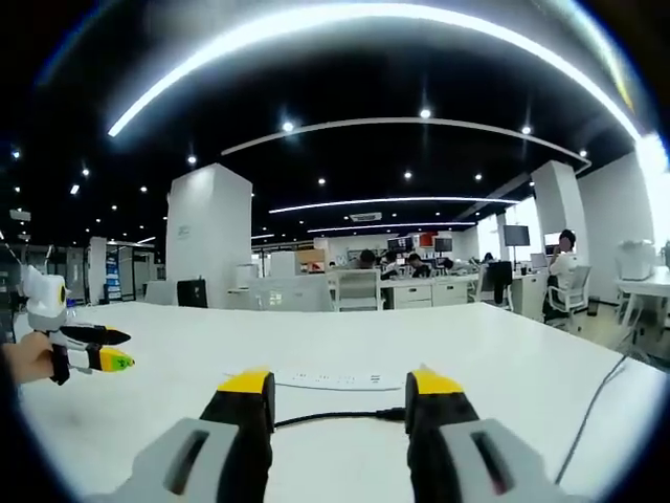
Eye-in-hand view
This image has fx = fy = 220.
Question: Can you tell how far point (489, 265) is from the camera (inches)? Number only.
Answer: 71.0

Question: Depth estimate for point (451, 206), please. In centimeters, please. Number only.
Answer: 461.1

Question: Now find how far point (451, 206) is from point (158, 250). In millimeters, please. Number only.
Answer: 5956

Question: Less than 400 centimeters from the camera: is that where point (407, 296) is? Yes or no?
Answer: yes

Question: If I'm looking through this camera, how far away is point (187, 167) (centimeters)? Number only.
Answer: 281.6

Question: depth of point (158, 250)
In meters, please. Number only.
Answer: 2.616

